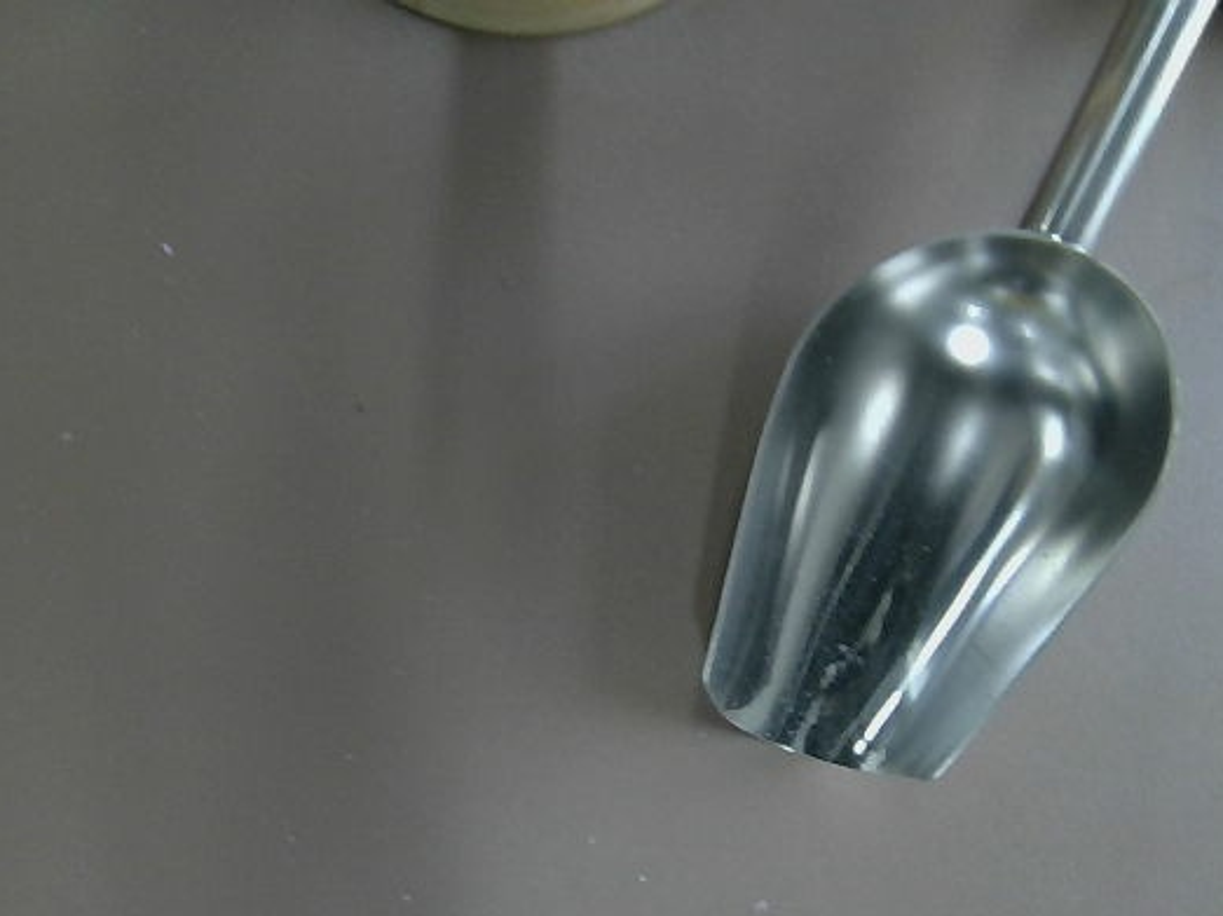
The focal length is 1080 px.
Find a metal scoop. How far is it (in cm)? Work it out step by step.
Pixel: (966, 439)
Edge pixels: (865, 277), (1146, 496)
Size in the image = √((1146 − 865)² + (496 − 277)²) = 356 px
Actual size ≈ 8.9 cm
Distance from the camera = focal length × actual size ÷ size in the image = 1080 × 8.9 ÷ 356 = 27.0 cm
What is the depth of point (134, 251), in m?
0.289
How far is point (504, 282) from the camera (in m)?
0.295
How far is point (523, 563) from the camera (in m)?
0.302
